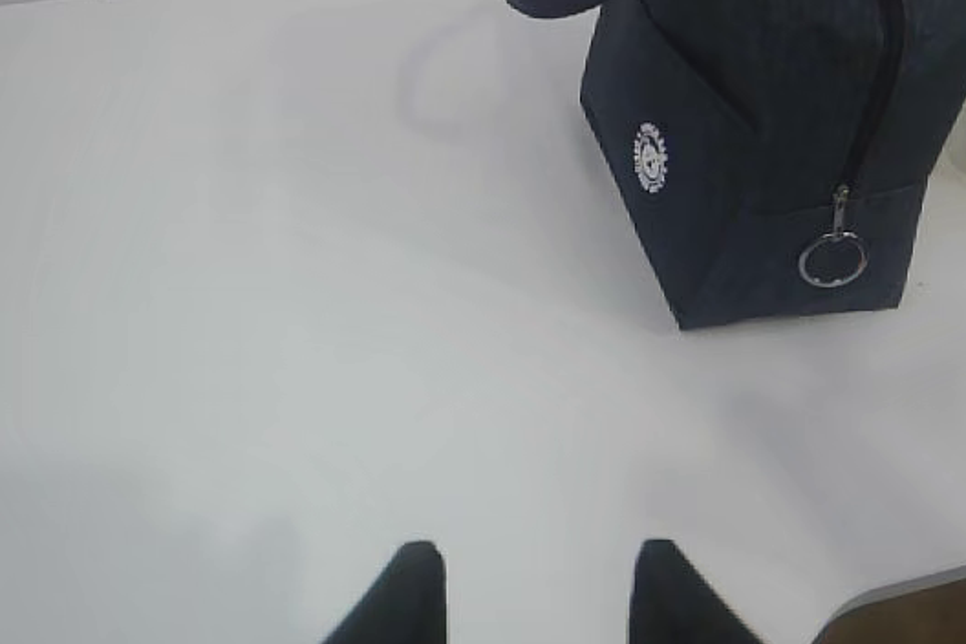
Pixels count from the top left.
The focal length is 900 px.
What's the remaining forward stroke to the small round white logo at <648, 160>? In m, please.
0.32
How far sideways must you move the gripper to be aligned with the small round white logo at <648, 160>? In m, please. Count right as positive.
0.05
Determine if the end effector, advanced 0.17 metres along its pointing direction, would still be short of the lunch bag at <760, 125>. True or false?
true
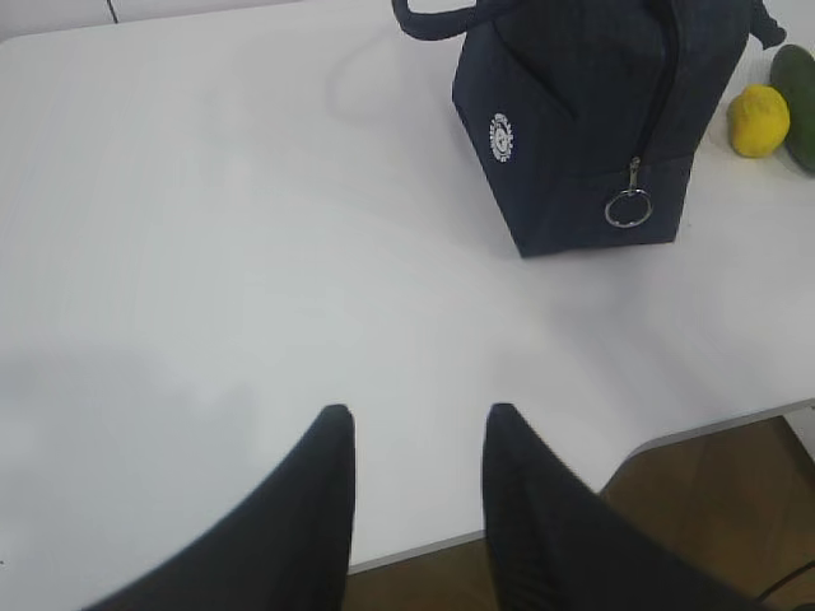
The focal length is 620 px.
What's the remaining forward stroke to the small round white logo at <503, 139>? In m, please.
0.32
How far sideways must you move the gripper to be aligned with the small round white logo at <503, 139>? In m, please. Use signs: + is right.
0.06
